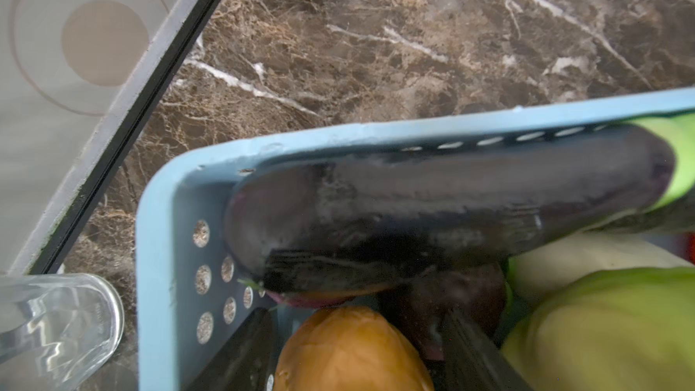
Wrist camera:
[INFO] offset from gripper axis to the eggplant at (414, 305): Right: 2.4 centimetres, up: 0.1 centimetres.
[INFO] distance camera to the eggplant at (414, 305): 10.1 centimetres.
